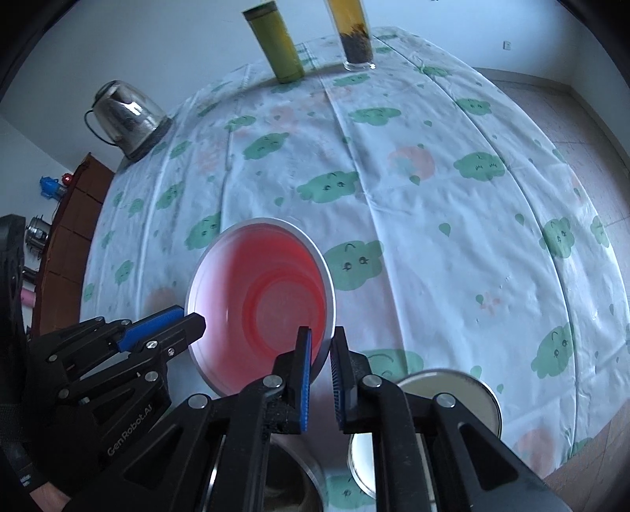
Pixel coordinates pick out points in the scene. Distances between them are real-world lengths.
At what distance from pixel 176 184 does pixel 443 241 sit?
404 mm

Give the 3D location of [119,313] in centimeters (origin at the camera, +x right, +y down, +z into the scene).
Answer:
(-32.8, 7.1, 29.6)

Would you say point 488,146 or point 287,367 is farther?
point 488,146

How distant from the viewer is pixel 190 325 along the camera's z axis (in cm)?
13.6

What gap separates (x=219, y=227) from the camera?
0.904 feet

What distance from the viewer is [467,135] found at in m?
0.223

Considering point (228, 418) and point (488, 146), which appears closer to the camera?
point (228, 418)

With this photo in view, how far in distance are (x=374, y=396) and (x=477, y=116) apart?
1.181 feet

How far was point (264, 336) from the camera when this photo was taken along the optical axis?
0.184m

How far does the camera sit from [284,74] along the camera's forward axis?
0.348 m

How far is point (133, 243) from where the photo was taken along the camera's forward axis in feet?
1.102

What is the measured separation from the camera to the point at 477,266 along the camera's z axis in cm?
18.1

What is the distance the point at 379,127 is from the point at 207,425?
326mm

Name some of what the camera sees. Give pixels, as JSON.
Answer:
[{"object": "wooden cabinet", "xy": [66, 252]}, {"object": "white enamel bowl", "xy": [449, 387]}]

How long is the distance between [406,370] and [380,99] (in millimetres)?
346

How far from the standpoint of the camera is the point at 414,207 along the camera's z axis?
0.703 ft

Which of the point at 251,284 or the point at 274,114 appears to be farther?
the point at 274,114

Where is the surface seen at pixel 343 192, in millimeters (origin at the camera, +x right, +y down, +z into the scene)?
(27, -82, 241)
